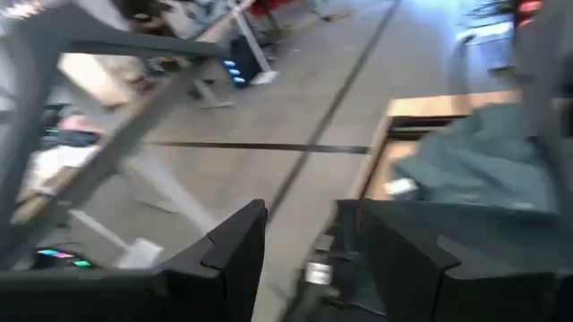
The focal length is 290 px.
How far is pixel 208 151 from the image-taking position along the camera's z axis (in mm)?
2980

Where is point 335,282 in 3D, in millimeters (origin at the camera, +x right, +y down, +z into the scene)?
(86, 219, 534)

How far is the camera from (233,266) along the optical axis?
2.45 inches

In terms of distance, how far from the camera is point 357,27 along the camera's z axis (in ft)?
11.653

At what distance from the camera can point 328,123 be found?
2389mm

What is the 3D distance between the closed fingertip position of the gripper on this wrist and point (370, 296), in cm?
45.8

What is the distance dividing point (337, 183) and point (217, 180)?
1150 mm

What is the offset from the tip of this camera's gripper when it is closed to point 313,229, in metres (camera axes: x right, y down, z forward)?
(0.135, 0.363, 1.573)

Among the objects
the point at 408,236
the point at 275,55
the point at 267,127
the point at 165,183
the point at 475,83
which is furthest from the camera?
the point at 275,55

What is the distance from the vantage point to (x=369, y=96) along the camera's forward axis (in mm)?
2401

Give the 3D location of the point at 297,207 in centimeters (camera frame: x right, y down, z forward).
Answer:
(5.8, 28.0, 187.0)

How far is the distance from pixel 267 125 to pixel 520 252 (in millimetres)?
2480

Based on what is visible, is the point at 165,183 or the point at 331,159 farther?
the point at 331,159

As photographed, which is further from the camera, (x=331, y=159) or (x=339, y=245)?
(x=331, y=159)

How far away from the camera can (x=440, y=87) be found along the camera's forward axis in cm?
209.4

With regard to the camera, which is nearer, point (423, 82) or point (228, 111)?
point (423, 82)

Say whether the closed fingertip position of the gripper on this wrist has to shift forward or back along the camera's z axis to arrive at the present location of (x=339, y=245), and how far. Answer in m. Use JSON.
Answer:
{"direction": "forward", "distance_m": 0.474}

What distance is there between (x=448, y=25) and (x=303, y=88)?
1453mm

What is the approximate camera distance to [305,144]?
2.314 m

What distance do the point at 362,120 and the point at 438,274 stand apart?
7.378 ft

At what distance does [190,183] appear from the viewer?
2.674 metres

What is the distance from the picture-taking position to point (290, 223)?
70.71 inches

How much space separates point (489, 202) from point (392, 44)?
107.28 inches

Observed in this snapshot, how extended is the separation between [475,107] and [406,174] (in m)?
0.261

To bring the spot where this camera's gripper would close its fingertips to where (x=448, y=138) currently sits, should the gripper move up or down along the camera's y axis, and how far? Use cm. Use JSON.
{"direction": "up", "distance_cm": 7.9}

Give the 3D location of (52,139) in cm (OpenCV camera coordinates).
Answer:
(-157.0, -16.3, 190.6)

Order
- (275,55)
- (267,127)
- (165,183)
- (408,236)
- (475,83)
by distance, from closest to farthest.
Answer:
1. (408,236)
2. (165,183)
3. (475,83)
4. (267,127)
5. (275,55)
